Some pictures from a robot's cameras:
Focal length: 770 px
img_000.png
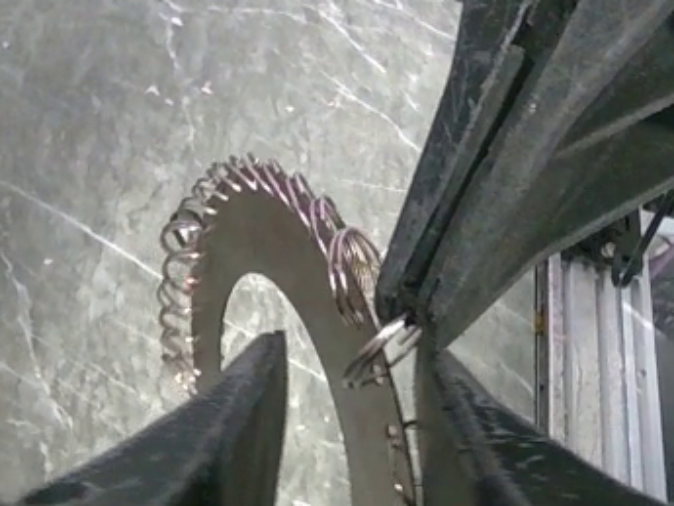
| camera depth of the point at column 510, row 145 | 11.7 centimetres |
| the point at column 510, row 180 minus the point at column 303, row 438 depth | -37.3 centimetres |
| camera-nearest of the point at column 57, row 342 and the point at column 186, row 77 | The point at column 57, row 342 |
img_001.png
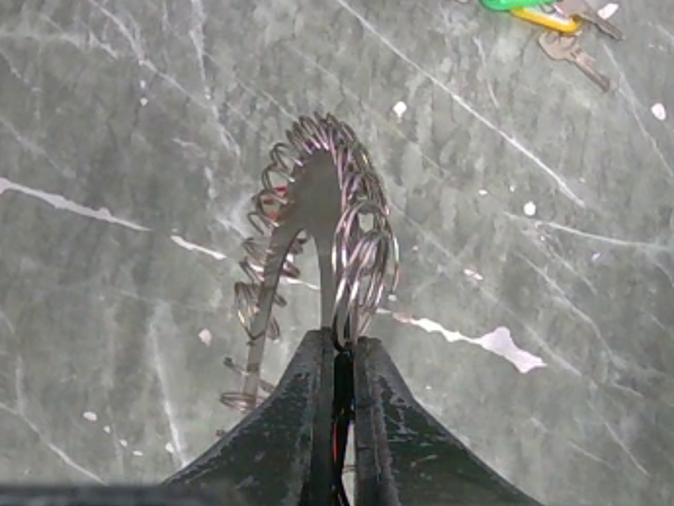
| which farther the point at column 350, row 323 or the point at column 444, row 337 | The point at column 444, row 337 |
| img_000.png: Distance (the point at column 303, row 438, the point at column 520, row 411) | 15.6 centimetres |
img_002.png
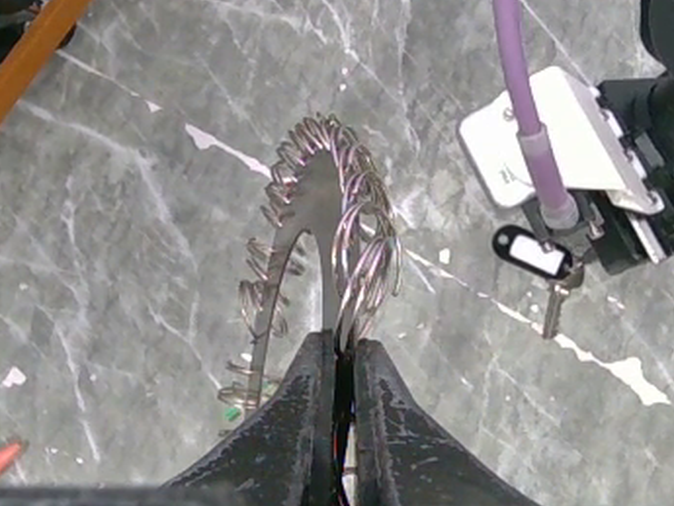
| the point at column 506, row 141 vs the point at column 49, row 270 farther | The point at column 49, row 270 |
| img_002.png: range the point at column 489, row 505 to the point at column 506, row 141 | 21.1 centimetres |
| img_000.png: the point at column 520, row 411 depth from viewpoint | 53.4 centimetres |
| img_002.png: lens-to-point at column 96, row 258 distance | 45.8 centimetres |
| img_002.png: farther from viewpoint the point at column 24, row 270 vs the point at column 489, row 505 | The point at column 24, row 270 |
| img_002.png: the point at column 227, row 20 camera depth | 48.4 centimetres |
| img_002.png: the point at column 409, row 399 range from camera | 12.7 centimetres |
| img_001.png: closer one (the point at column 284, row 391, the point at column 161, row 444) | The point at column 284, row 391 |
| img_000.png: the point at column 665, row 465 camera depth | 55.0 centimetres |
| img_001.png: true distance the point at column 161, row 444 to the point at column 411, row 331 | 14.3 centimetres |
